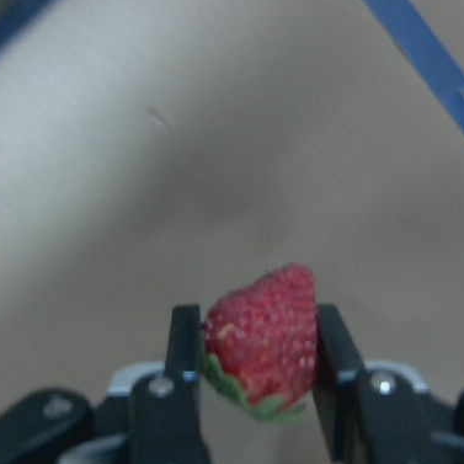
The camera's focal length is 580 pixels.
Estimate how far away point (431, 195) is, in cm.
16.1
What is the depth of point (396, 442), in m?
0.091
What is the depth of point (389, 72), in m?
0.157
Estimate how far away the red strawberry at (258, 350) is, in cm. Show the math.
Real span ≈ 3.2 cm
Edges: (257, 416), (261, 278)
Span in the image = √((261 - 257)² + (416 - 278)²) = 138 px
Depth = focal length × real span / span in the image = 580 × 3.2 / 138 = 13.4 cm
